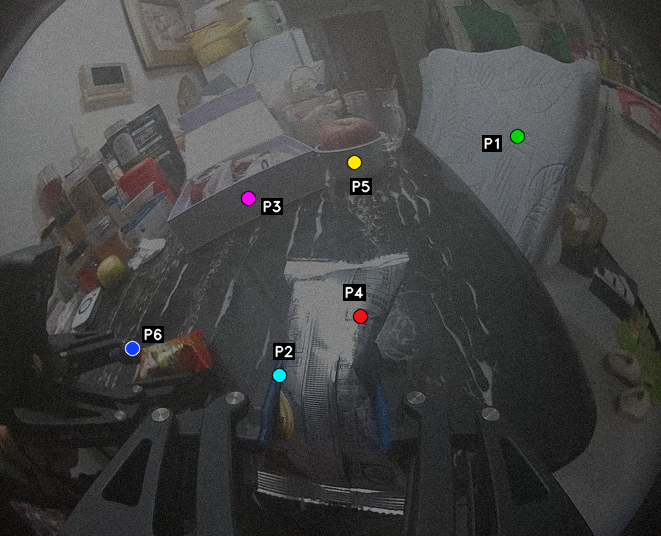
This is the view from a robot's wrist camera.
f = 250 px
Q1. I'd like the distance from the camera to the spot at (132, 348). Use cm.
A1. 15.7

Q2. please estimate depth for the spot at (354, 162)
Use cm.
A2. 28.7

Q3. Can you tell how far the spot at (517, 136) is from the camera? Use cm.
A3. 24.9

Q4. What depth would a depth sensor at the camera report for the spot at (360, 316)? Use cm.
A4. 9.2

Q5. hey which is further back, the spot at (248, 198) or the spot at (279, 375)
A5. spot at (248, 198)

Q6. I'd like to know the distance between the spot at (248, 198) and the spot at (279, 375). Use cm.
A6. 27.2

